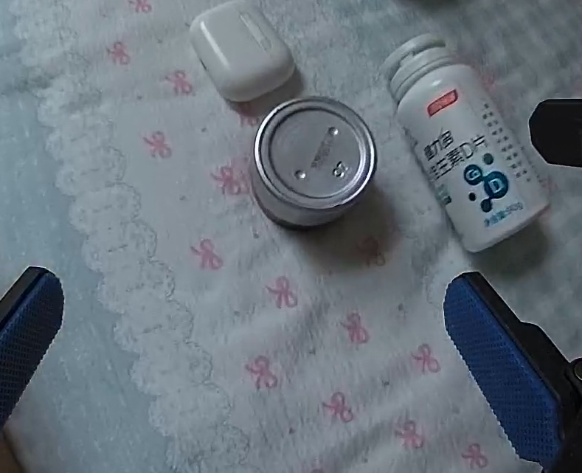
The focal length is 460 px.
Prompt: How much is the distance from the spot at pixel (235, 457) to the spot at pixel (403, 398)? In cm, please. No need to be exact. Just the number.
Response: 8

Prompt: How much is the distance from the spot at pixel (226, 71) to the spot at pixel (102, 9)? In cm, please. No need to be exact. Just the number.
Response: 9

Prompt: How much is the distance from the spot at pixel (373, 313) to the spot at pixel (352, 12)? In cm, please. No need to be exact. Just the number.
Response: 17

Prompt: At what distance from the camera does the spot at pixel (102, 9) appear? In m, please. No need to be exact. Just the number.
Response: 0.23

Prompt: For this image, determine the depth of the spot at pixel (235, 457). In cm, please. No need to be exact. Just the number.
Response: 19

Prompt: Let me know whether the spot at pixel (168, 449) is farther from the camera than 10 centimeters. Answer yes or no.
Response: yes

